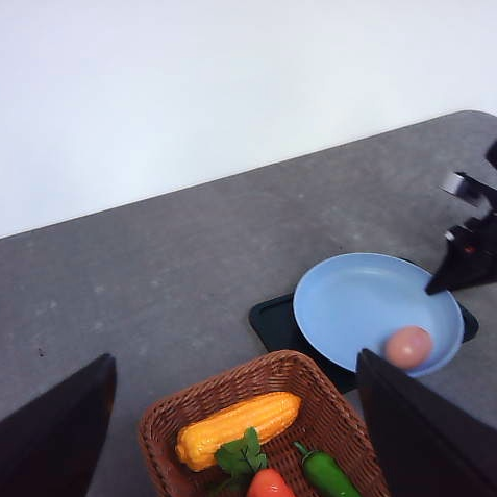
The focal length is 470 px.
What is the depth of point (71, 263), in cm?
75.4
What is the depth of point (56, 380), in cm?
58.1
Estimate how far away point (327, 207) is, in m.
0.856
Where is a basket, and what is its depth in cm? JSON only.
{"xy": [328, 426], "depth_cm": 48.1}
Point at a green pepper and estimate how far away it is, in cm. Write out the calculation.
Position in the image: (324, 473)
Opposite edges: (311, 483), (336, 464)
Span in pixels = √((336 - 311)² + (483 - 464)²) = 31 px
Real span ≈ 3.0 cm
Distance = focal length · real span / span in pixels = 470 · 3.0 / 31 = 45.5 cm
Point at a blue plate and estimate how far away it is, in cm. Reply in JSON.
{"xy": [356, 297], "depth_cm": 67.1}
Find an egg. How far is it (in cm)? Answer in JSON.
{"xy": [409, 346], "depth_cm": 56.2}
